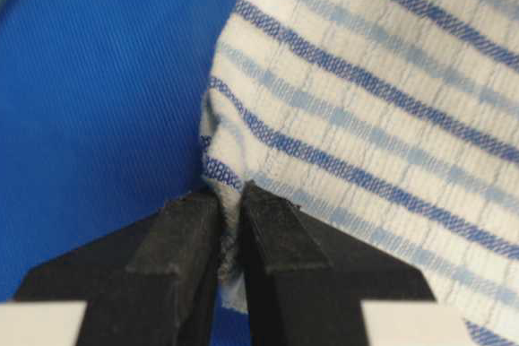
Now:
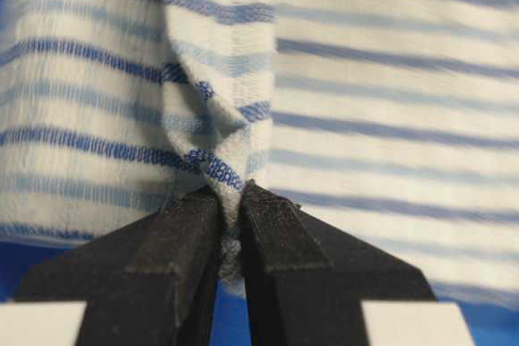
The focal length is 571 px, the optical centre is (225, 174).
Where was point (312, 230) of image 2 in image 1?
on the gripper
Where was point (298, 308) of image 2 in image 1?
on the gripper
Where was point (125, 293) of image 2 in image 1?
on the gripper
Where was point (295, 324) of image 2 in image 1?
on the gripper
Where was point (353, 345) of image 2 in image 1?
on the gripper
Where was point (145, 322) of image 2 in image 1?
on the gripper
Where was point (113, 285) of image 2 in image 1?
on the gripper
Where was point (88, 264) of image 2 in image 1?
on the gripper
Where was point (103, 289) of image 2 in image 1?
on the gripper
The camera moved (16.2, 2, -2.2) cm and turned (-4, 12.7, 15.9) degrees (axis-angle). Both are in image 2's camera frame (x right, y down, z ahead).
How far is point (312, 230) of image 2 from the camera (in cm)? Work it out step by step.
Same point in image 1: it moves with the camera, so can't triangulate
Estimated depth ≈ 10.4 cm
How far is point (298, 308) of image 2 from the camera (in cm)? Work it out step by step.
Same point in image 1: it moves with the camera, so can't triangulate
Estimated depth ≈ 7.5 cm
